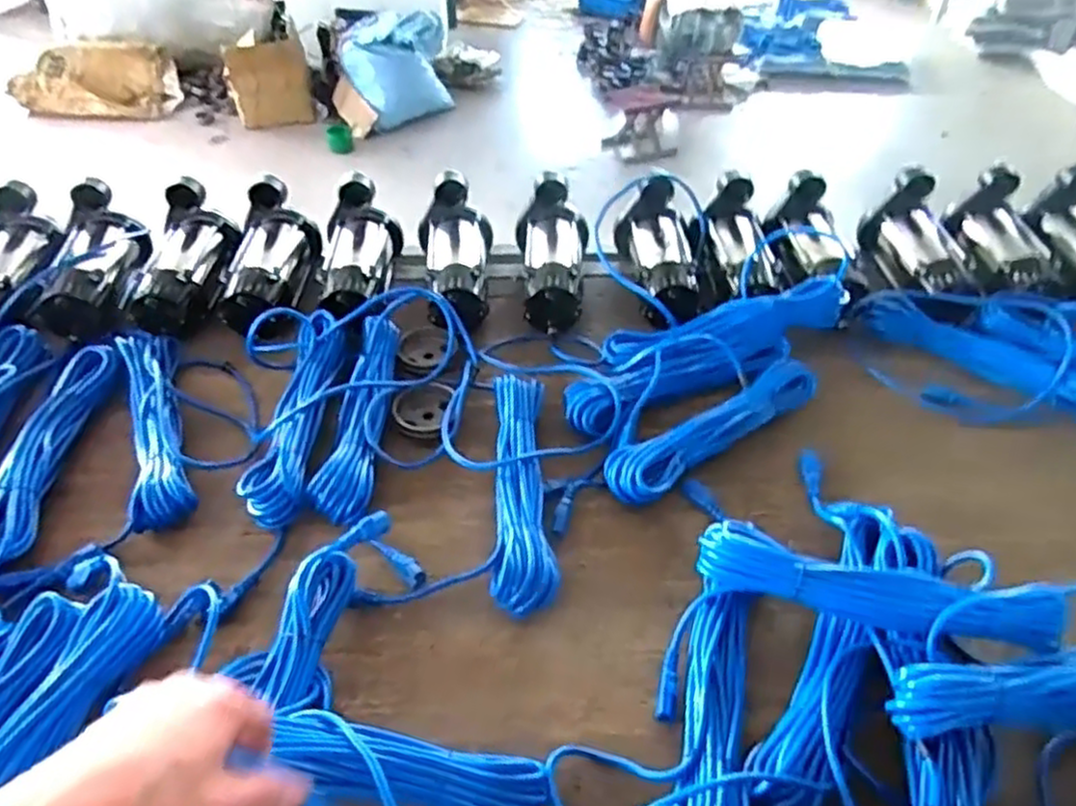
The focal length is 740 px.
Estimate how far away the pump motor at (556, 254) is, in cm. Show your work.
Edge pixels: (545, 173), (563, 333)
True span ≈ 25.6 cm
Span in pixels = √((563 - 545)² + (333 - 173)²) = 161 px
Depth = focal length · true span / span in pixels = 740 · 25.6 / 161 = 117.7 cm
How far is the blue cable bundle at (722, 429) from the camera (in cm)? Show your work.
Edge pixels: (608, 490), (816, 379)
True span ≈ 30.6 cm
Span in pixels = √((816 - 608)² + (490 - 379)²) = 236 px
Depth = focal length · true span / span in pixels = 740 · 30.6 / 236 = 95.9 cm
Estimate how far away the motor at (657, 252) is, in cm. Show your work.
Edge pixels: (647, 180), (686, 321)
True span ≈ 22.9 cm
Span in pixels = √((686 - 647)² + (321 - 180)²) = 146 px
Depth = focal length · true span / span in pixels = 740 · 22.9 / 146 = 116.1 cm
